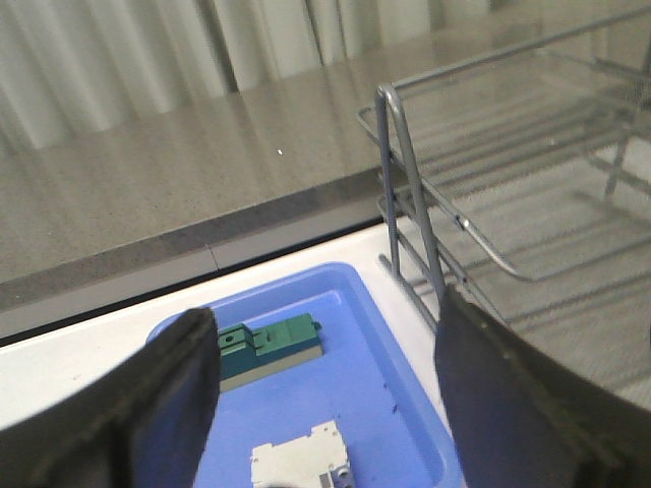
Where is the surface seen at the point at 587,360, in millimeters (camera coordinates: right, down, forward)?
(236, 125, 454)

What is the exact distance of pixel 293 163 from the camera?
784mm

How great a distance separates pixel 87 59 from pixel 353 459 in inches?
41.44

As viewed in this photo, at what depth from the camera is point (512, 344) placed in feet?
0.29

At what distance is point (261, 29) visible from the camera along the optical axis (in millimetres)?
1191

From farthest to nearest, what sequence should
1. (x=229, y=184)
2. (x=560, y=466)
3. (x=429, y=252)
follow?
(x=229, y=184), (x=429, y=252), (x=560, y=466)

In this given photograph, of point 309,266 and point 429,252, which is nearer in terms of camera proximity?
point 429,252

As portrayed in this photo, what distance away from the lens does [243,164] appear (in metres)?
0.83

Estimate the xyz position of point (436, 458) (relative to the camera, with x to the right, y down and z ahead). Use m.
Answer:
(0.087, 0.186, 0.396)

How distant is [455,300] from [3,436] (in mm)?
84

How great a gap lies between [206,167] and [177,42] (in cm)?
48.2

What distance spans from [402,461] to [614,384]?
19.2 cm

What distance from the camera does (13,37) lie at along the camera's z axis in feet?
3.53

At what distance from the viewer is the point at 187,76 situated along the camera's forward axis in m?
1.22

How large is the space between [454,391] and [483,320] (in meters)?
0.02

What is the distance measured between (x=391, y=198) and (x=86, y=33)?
915 millimetres

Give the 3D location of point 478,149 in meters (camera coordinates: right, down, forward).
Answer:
(0.165, -0.078, 0.542)

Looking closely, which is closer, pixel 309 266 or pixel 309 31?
pixel 309 266

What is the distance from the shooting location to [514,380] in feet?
0.26

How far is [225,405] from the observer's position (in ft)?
1.68

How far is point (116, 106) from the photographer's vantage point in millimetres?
1203

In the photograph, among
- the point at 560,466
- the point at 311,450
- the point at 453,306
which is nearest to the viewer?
the point at 560,466

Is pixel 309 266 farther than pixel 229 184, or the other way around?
pixel 229 184
